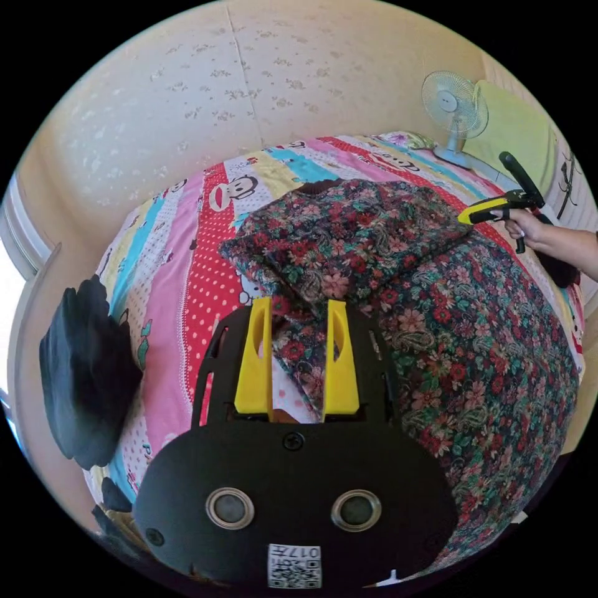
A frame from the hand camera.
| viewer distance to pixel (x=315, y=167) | 19.8 inches. |
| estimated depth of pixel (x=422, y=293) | 8.2 inches. |
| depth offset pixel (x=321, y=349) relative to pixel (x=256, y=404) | 5.0 inches. |
